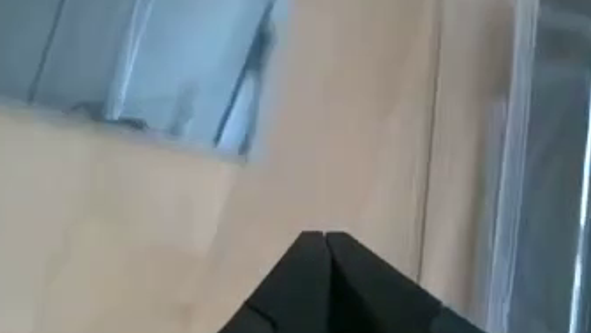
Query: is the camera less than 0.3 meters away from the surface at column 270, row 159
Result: yes
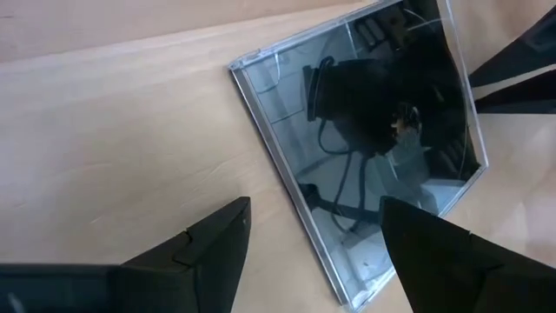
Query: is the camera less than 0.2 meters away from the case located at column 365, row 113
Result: yes
